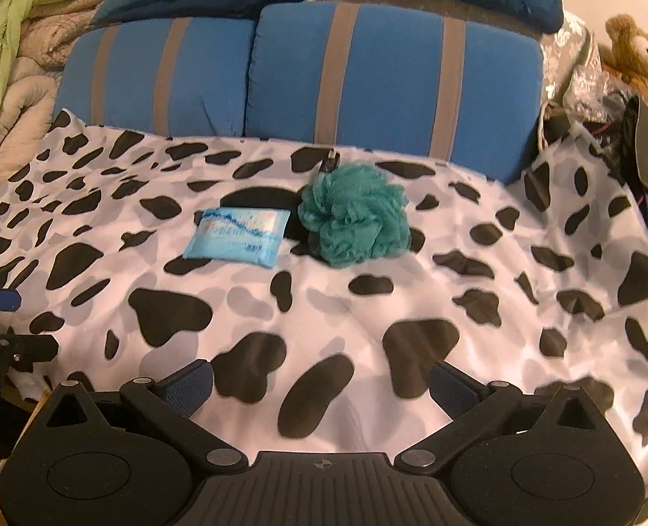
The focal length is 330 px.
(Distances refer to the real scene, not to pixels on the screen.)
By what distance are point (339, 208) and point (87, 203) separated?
1.523 feet

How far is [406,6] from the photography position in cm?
55.8

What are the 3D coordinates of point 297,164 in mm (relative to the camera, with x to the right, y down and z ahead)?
(-48, -184, 603)

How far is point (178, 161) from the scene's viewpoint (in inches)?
23.95

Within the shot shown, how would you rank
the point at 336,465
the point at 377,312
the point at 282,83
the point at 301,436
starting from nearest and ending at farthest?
the point at 336,465
the point at 301,436
the point at 377,312
the point at 282,83

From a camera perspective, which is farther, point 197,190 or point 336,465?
point 197,190

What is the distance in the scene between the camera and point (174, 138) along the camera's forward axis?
684 millimetres

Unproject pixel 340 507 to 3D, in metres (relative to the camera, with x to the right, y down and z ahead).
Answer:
(0.003, 0.039, 0.043)

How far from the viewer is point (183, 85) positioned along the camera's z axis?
0.614 m

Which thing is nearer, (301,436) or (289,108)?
(301,436)

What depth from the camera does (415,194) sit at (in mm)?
507

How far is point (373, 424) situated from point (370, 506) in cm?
22.9

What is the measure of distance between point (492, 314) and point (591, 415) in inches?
11.50

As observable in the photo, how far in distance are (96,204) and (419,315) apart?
1.811 ft

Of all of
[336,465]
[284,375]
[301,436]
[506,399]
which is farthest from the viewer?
[284,375]

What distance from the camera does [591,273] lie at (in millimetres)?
352

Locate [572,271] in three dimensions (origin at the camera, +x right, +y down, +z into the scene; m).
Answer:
(0.356, 0.006, 0.380)

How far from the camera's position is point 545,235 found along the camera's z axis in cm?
45.5

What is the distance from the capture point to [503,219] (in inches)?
19.46

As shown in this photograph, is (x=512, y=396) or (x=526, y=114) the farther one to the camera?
(x=526, y=114)

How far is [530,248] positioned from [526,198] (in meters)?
0.139

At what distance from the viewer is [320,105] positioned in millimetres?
592

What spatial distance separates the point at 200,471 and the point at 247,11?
0.802 meters
